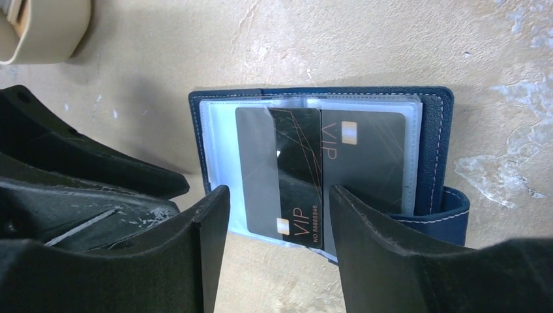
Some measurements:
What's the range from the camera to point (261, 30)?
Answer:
16.1 cm
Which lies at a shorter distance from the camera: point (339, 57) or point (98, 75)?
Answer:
Point (339, 57)
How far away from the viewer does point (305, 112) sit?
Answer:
14.8 cm
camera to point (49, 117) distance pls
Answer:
17.8 cm
